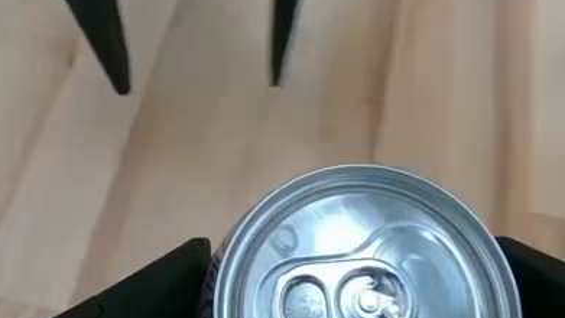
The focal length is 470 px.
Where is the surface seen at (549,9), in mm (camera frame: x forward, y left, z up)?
(313, -184, 103)

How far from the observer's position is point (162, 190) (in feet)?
0.84

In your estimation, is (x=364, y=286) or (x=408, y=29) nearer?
(x=364, y=286)

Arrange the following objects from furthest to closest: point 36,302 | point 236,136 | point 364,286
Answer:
point 236,136 > point 36,302 > point 364,286

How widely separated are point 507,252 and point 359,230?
3.2 cm

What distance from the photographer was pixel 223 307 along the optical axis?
0.08 meters

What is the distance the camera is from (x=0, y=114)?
0.27 meters

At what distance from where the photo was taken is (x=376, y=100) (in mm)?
282

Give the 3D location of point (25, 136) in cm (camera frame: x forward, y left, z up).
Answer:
(26.3, 13.9, 1.2)

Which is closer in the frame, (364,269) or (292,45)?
(364,269)

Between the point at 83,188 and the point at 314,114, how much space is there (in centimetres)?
13.3

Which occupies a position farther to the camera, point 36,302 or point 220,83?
point 220,83

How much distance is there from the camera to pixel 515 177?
0.27m

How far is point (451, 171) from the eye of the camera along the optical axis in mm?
267

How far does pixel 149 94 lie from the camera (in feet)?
0.91

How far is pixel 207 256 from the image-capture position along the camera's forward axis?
98 millimetres

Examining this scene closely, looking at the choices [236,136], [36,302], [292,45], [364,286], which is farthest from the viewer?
[292,45]

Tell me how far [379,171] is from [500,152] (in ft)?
0.70

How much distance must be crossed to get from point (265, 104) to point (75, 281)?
0.14 meters

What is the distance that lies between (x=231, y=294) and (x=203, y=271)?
0.01 metres

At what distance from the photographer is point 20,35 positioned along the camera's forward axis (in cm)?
28.6

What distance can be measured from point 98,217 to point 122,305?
0.625 ft

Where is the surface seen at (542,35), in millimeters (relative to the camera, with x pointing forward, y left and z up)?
(305, -175, 83)
